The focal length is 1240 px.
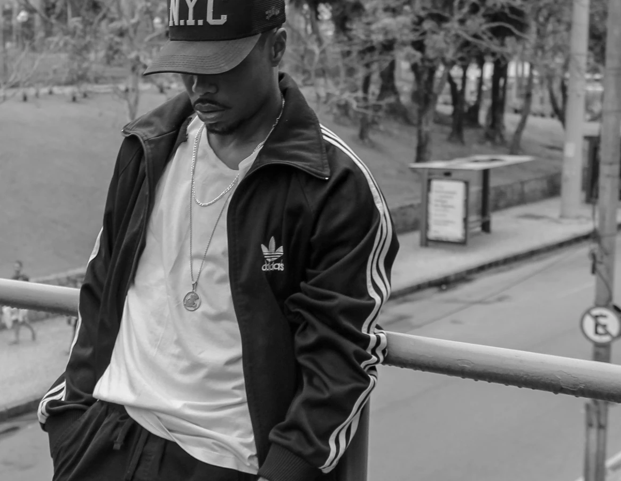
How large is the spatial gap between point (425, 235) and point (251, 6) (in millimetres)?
27198

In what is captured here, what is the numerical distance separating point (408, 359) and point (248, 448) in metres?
0.29

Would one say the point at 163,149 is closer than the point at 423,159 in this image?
Yes

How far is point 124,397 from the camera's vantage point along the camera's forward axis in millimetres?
2084

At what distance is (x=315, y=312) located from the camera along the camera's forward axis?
193cm

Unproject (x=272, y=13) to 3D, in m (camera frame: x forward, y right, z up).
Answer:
(2.03, -0.06, 0.37)

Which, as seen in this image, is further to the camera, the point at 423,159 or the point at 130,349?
the point at 423,159

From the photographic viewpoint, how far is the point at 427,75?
3446 centimetres

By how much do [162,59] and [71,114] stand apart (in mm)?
30471

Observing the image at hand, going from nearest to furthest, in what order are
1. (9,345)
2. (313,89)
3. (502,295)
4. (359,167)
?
(359,167)
(9,345)
(502,295)
(313,89)

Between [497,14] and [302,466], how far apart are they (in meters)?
34.3

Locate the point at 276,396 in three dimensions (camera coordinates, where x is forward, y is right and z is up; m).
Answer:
(1.97, -0.06, -0.25)

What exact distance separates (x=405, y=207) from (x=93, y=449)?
2925cm

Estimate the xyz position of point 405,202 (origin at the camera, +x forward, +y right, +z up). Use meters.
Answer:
(32.17, 2.42, 0.97)

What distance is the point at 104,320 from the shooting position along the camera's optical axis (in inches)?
85.6

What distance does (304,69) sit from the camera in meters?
29.7

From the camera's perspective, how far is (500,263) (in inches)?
1110

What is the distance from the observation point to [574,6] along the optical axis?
105 ft

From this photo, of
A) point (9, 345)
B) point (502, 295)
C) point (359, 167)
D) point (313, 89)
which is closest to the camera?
point (359, 167)

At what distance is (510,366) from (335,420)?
0.90ft

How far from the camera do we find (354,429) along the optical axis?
2.00 metres

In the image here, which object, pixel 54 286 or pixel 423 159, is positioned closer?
pixel 54 286

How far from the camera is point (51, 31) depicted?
114ft
